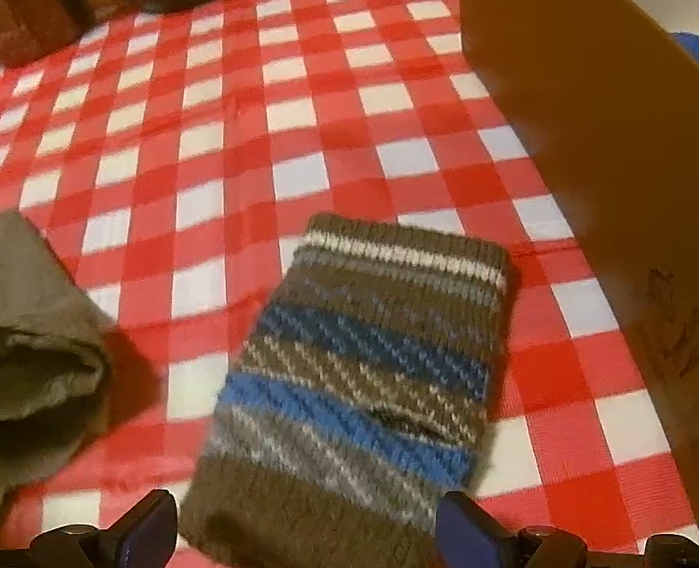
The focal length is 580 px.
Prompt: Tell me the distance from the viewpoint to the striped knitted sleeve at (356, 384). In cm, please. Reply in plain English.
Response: The striped knitted sleeve at (356, 384) has a depth from the camera of 19.3cm.

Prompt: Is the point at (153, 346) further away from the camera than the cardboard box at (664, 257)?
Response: yep

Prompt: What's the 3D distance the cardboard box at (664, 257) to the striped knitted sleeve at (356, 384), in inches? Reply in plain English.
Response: A straight line from the cardboard box at (664, 257) to the striped knitted sleeve at (356, 384) would be 4.3in long.

